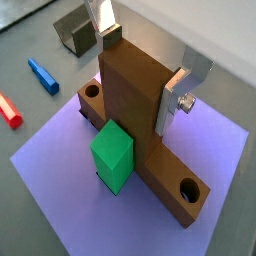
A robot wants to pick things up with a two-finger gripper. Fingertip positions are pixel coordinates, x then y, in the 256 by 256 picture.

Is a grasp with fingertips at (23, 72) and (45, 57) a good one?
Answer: No

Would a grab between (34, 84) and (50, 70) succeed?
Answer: Yes

